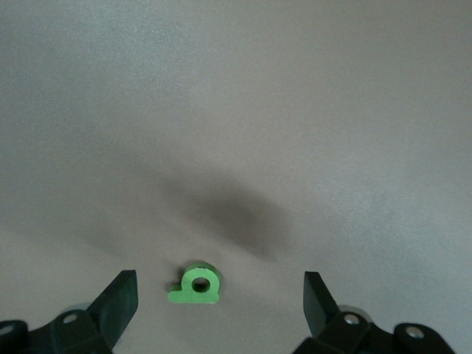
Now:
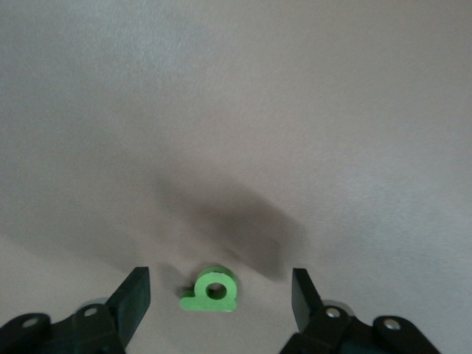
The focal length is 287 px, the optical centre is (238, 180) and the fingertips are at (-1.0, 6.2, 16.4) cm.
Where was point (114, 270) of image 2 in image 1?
[108, 261]
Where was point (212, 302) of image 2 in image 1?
[197, 295]
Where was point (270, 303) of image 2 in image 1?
[250, 295]
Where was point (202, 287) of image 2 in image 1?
[188, 281]
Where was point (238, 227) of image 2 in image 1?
[228, 220]
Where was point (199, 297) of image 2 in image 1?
[185, 291]
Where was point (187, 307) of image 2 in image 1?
[175, 300]
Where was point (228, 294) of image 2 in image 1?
[211, 288]
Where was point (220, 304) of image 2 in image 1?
[205, 297]
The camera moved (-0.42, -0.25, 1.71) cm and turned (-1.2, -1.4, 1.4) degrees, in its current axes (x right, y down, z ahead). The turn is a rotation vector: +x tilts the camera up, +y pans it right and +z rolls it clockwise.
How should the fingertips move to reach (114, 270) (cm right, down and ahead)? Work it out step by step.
Same point in image 1: (108, 261)
Lens distortion: small
Corrected for the turn = (108, 261) rotated by (1.2, 1.4, -1.4) degrees = (119, 257)
Disparity in y = 257 − 270 = -13 px
Pixels from centre = 257 − 180 = 77 px
Depth = (focal length × move down − pixels from centre × move ahead) / disparity = (287 × (-0.25) − 77 × 1.71) / (-13) = (-71.75 − 131.67) / (-13) = -203.42 / (-13) = 15.6 cm
Right of the camera = (x − centre x) × depth / focal length = (114 − 238) × 15.6 / 287 = -6.7 cm
Down from the camera = (y − centre y) × depth / focal length = (270 − 180) × 15.6 / 287 = 4.9 cm
From the fingertips = (right, down, depth) − fingertips = (-6.7, 4.9, 15.6) − (-1.0, 6.2, 16.4) = (-5.7, -1.3, -0.8) cm
If I closed now, would that point be between the fingertips? no
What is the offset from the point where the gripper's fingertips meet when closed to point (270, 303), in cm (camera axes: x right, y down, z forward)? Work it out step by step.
Same point in image 1: (250, 295)
Lens distortion: small
Corrected for the turn = (250, 295) rotated by (1.2, 1.4, -1.4) degrees = (260, 288)
Disparity in y = 288 − 303 = -15 px
Pixels from centre = 288 − 180 = 108 px
Depth = (focal length × move down − pixels from centre × move ahead) / disparity = (287 × (-0.25) − 108 × 1.71) / (-15) = (-71.75 − 184.68) / (-15) = -256.43 / (-15) = 17.1 cm
Right of the camera = (x − centre x) × depth / focal length = (270 − 238) × 17.1 / 287 = 1.9 cm
Down from the camera = (y − centre y) × depth / focal length = (303 − 180) × 17.1 / 287 = 7.3 cm
From the fingertips = (right, down, depth) − fingertips = (1.9, 7.3, 17.1) − (-1.0, 6.2, 16.4) = (2.9, 1.1, 0.7) cm
If I closed now, would that point be between the fingertips? maybe
